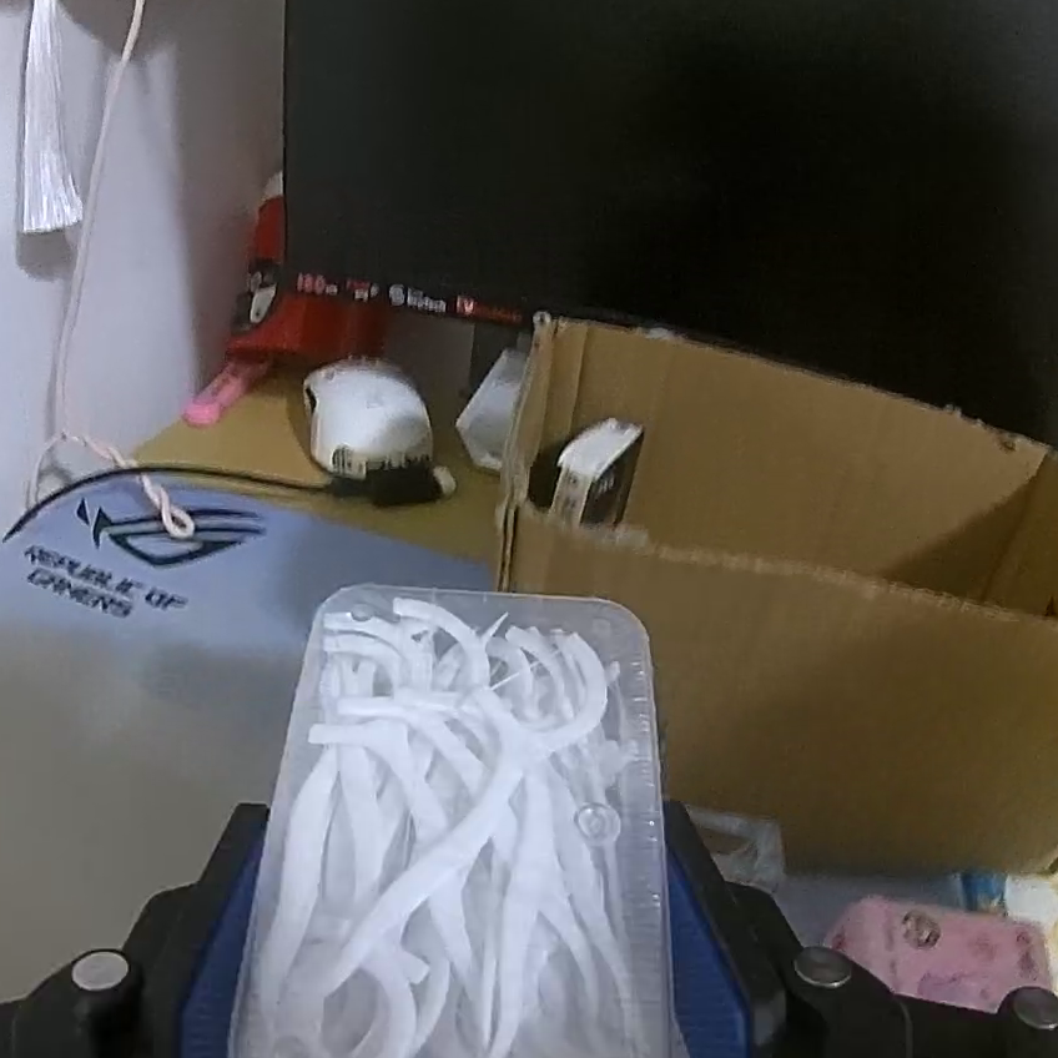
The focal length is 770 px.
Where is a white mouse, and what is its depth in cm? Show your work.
Pixel: (369, 419)
Edge pixels: (312, 424), (425, 411)
Size in pixels = sqrt((425 - 312)**2 + (424 - 411)**2) = 114 px
Physical size ~ 5.8 cm
Distance = focal length * physical size / size in pixels = 770 * 5.8 / 114 = 39.2 cm
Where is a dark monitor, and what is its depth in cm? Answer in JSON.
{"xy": [820, 160], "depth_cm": 22.8}
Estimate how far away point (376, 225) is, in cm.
30.1
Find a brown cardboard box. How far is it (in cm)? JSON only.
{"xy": [917, 644], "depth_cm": 15.1}
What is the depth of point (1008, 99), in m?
0.180
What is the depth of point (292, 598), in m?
0.298
